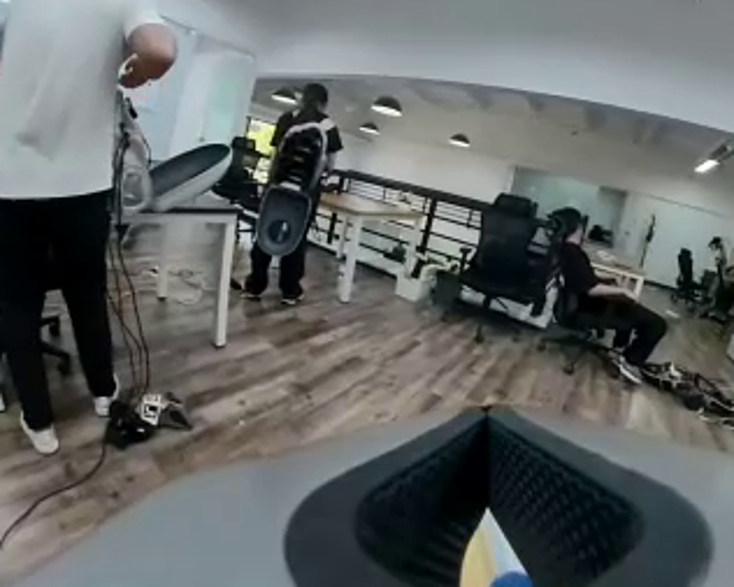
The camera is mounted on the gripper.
Point (649, 209) appears at a camera distance of 3.83 metres.
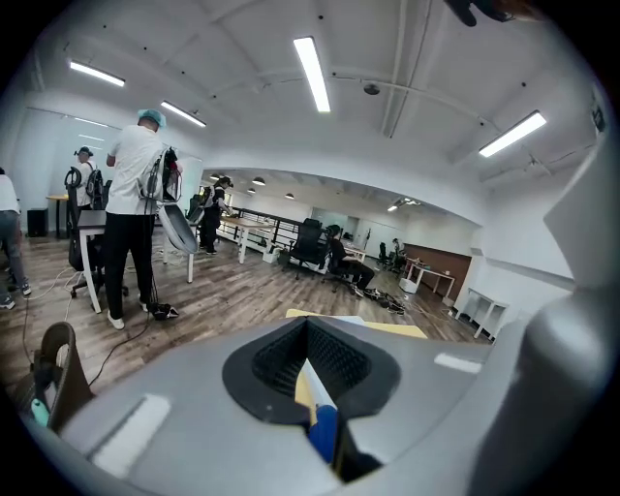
Point (404, 130) appears at a camera distance of 2.24 metres.
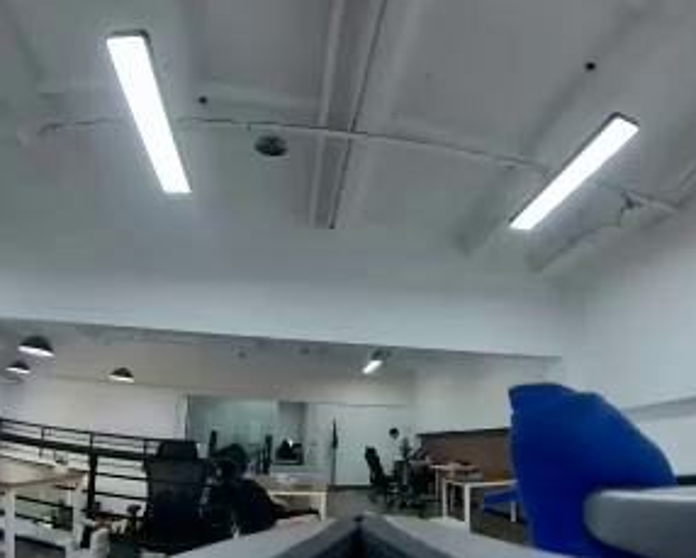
Point (529, 40) appears at a camera distance of 2.12 metres.
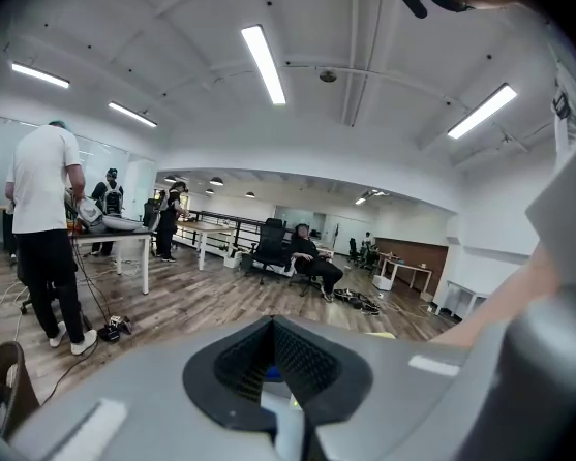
Point (139, 316) appears at a camera distance of 0.97 metres.
